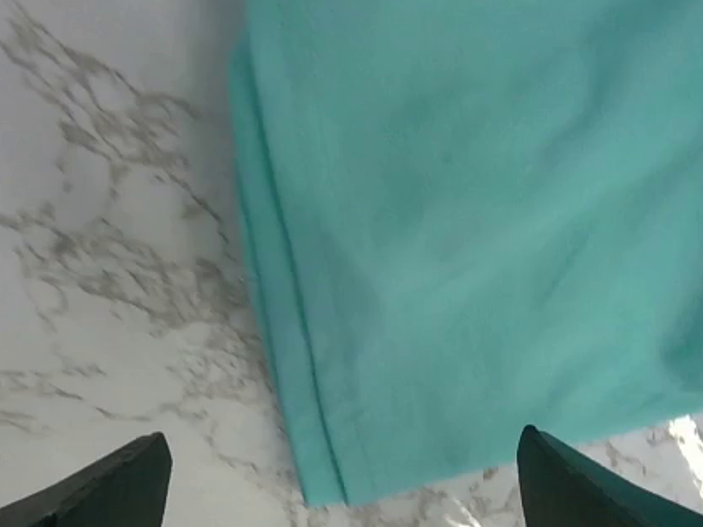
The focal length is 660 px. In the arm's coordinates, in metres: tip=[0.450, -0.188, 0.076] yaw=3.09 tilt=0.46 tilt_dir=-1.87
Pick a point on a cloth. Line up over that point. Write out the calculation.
Cloth: at (556, 192)
Going straight down, the gripper lands at: (321, 352)
Gap right in the image ≈ 0.067 m
Gap up in the image ≈ 0.045 m
Image right, in the arm's axes = (cos(yaw), sin(yaw)) = (cos(3.09), sin(3.09)) = (-0.999, 0.052)
Image up, in the arm's axes = (-sin(yaw), cos(yaw)) = (-0.052, -0.999)
Move = gap right × image right + gap up × image up = 0.067 × (-0.999, 0.052) + 0.045 × (-0.052, -0.999) = (-0.069, -0.041) m
Goal = tip + move = (0.450, -0.188) + (-0.069, -0.041) = (0.381, -0.229) m
Distance to move = √((-0.069)² + (-0.041)²) = 0.080 m
Already lined up (within 0.02 m)? 0.080 ≥ 0.02, so no
